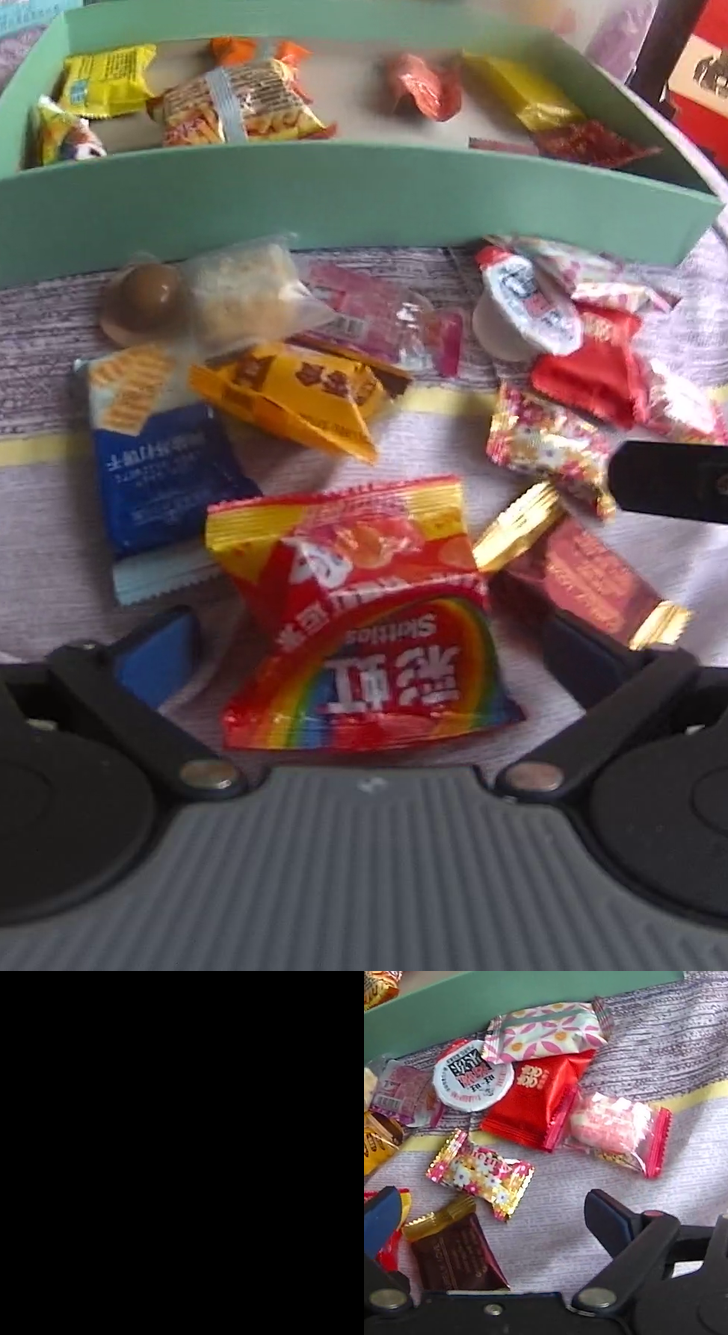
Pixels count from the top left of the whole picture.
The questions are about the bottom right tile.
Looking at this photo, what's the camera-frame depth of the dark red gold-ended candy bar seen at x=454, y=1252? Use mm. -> The depth is 188 millimeters.
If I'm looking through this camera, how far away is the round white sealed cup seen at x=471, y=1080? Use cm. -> It's roughly 20.6 centimeters from the lens.
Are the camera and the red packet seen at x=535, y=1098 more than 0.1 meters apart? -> Yes.
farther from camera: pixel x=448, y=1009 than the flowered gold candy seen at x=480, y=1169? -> Yes.
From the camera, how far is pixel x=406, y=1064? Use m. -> It's roughly 0.268 meters from the lens.
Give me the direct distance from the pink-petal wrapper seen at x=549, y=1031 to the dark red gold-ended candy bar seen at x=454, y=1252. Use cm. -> I get 13.9 centimeters.
